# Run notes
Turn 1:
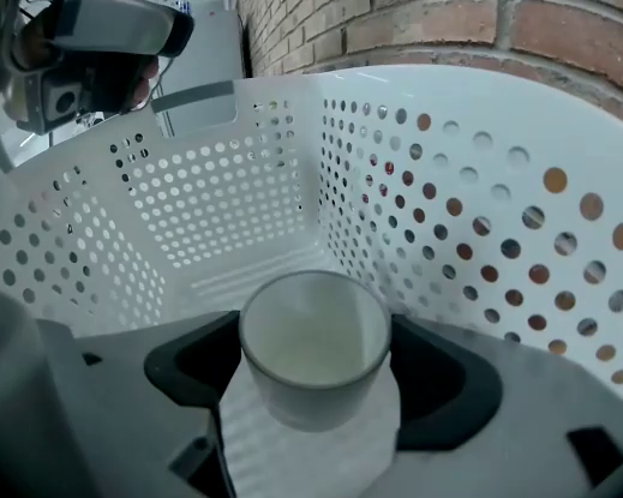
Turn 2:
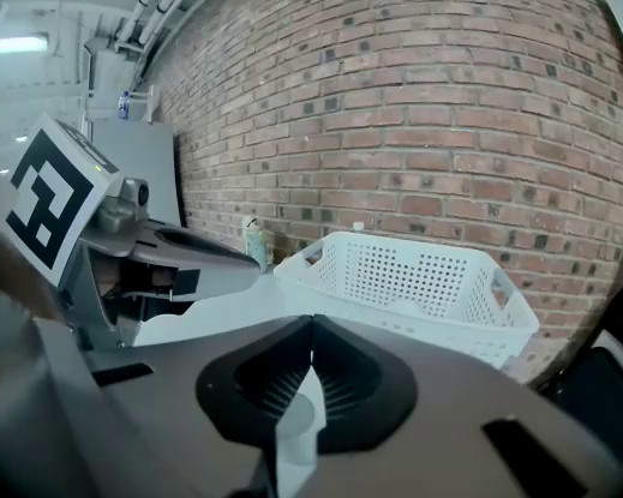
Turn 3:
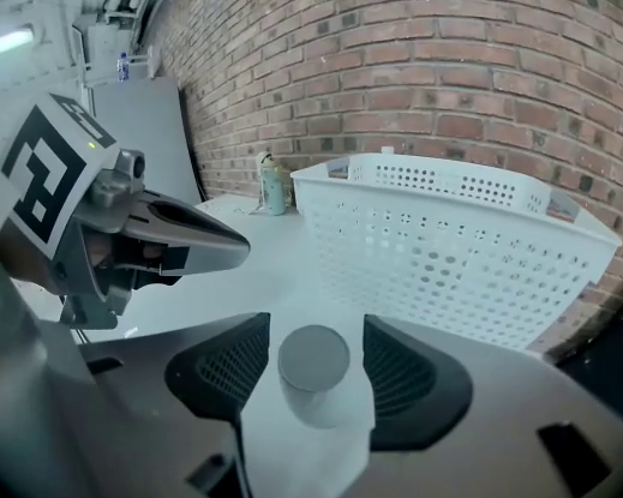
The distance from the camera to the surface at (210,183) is 104.6 cm.
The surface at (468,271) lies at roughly 13.2 cm from the camera.
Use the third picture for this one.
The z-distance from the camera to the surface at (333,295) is 28.0 cm.
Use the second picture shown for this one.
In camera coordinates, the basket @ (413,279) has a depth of 38.8 cm.
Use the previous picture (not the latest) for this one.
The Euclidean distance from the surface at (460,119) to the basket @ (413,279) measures 41.1 cm.
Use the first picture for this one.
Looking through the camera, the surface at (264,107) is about 14.5 cm away.
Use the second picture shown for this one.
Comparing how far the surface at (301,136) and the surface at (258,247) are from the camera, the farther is the surface at (258,247).
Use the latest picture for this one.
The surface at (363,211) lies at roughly 16.5 cm from the camera.
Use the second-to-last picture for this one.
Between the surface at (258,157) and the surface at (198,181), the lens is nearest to the surface at (258,157).
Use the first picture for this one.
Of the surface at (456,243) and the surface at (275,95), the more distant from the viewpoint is the surface at (275,95).
